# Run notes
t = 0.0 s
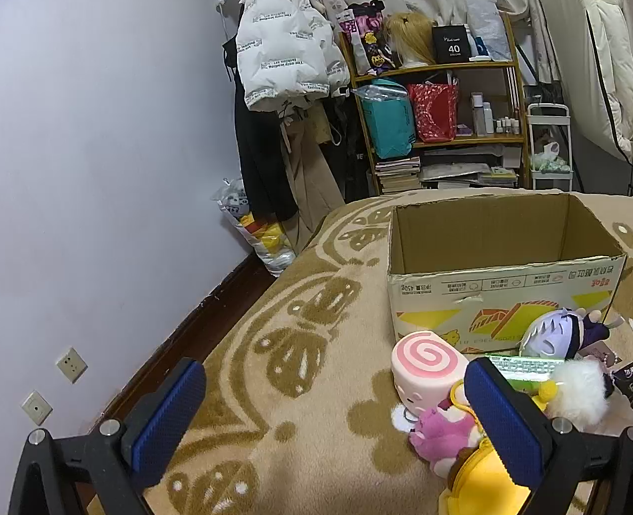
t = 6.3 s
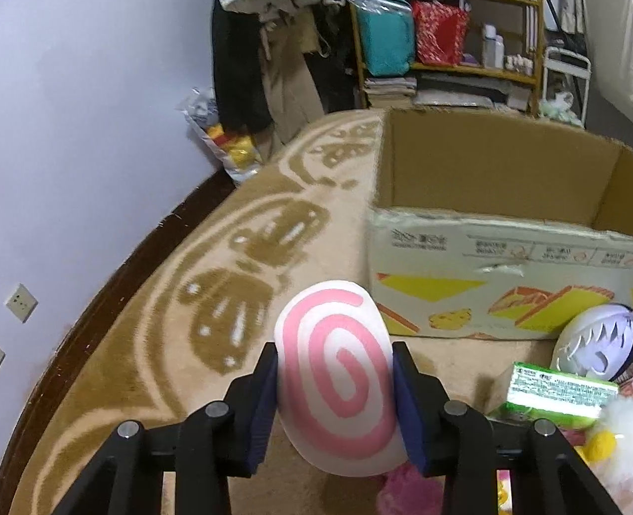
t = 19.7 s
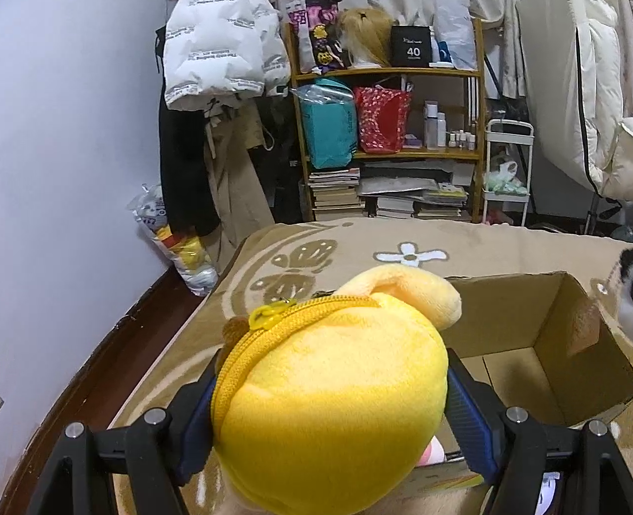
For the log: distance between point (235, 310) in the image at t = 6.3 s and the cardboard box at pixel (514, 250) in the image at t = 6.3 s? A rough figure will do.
around 9 in

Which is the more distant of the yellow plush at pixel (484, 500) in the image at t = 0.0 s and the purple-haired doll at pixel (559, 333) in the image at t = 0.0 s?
the purple-haired doll

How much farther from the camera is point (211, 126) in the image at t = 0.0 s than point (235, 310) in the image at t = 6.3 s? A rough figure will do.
37 in

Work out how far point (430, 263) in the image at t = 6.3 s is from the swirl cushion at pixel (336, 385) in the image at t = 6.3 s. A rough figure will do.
around 3 in

